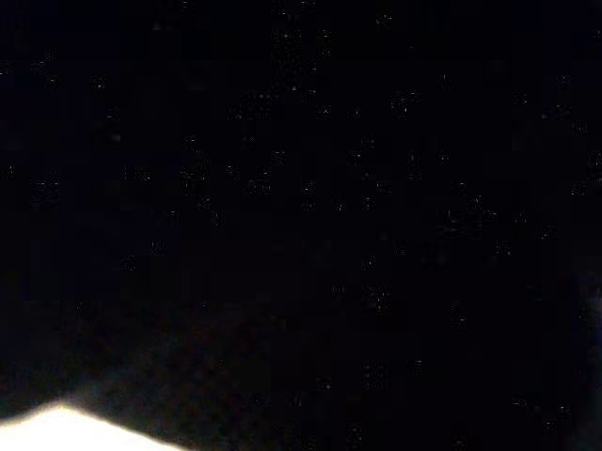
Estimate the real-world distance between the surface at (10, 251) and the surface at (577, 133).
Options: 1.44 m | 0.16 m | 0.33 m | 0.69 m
0.16 m
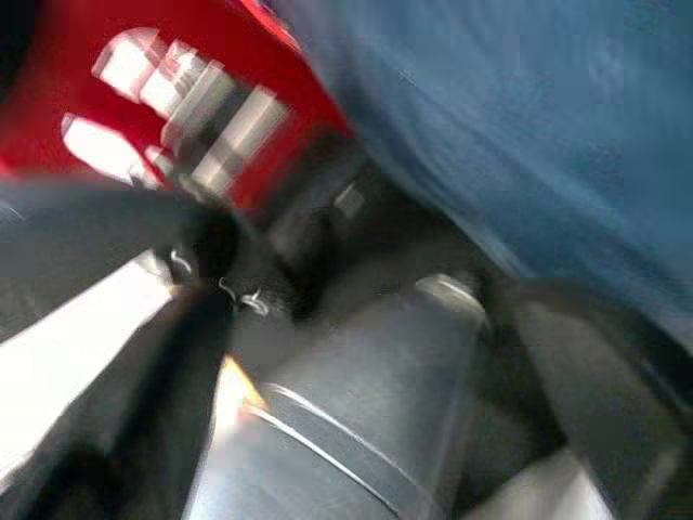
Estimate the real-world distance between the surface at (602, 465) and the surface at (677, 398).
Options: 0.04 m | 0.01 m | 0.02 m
0.02 m
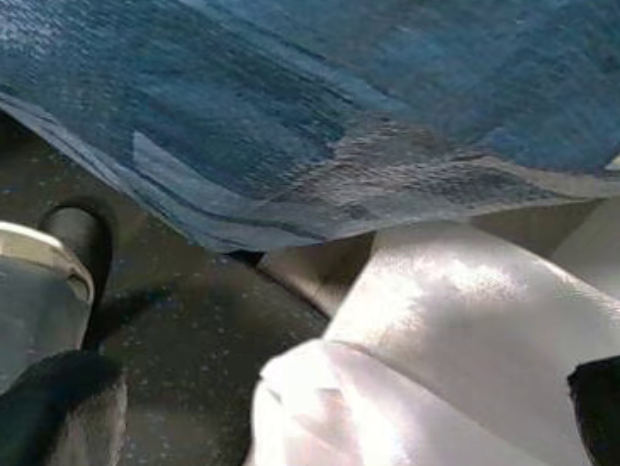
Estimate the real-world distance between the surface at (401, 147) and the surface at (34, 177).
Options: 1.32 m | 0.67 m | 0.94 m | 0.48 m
0.48 m
